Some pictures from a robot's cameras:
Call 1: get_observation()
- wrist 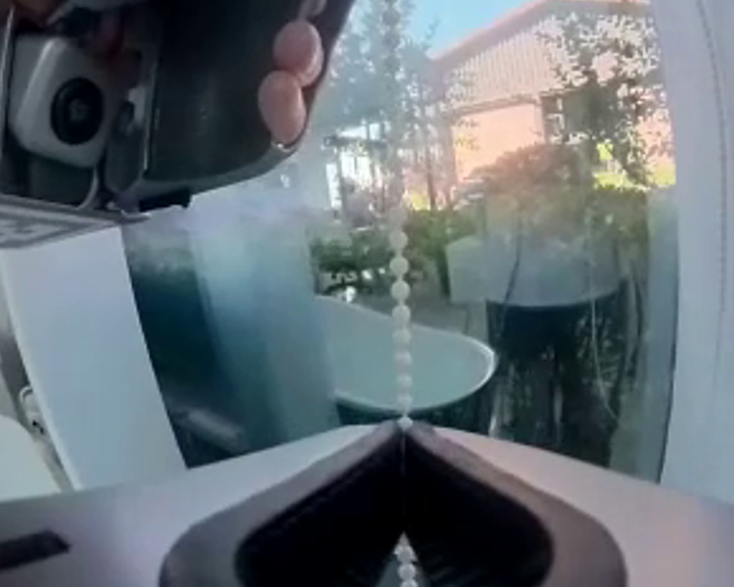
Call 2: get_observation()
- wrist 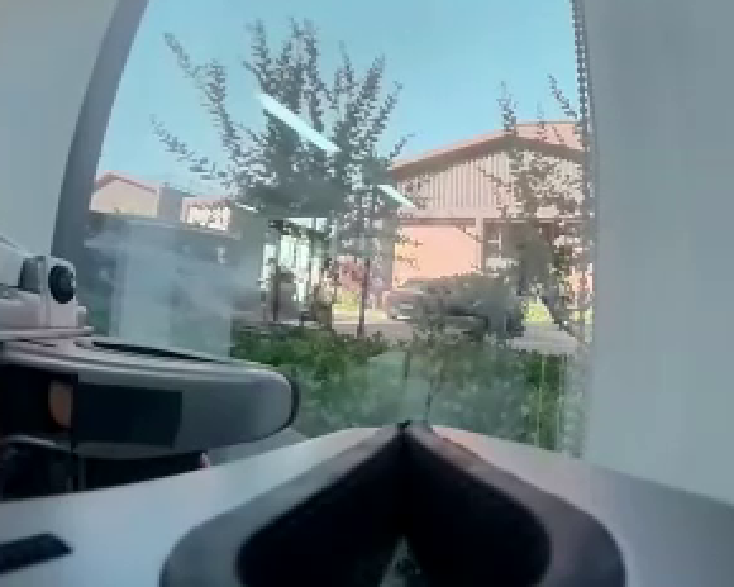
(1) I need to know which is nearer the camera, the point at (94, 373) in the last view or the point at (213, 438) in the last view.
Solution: the point at (94, 373) in the last view
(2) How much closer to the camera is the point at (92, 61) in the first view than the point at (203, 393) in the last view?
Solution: 3.4 cm
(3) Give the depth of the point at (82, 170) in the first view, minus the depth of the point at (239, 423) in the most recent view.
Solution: -3.3 cm
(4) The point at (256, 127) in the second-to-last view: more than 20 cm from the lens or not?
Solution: no
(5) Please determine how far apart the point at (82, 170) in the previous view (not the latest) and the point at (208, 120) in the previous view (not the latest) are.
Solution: approx. 4.3 cm
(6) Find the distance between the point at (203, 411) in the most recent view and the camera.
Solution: approx. 12.6 cm
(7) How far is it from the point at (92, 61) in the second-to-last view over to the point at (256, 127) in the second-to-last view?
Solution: approx. 5.5 cm
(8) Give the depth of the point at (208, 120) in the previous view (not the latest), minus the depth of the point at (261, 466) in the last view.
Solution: 2.1 cm
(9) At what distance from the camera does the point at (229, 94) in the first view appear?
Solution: approx. 10.6 cm
